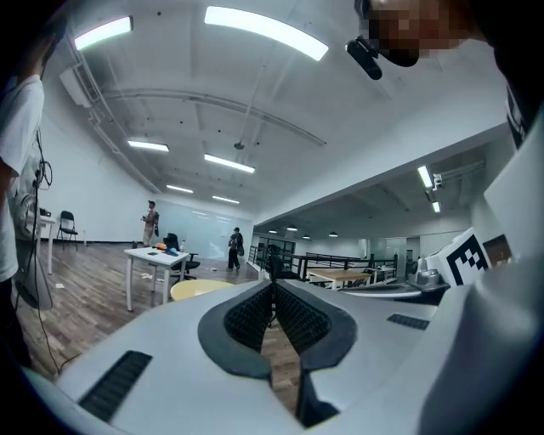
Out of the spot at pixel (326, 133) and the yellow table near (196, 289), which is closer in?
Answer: the yellow table near (196, 289)
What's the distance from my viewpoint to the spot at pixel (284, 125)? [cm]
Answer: 225.0 cm
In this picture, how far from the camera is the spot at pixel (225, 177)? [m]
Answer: 5.231 m
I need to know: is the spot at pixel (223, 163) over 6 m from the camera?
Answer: nope
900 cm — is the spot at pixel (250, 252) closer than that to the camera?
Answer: yep
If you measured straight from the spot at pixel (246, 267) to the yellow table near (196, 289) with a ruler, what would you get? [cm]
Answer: 493.8 cm
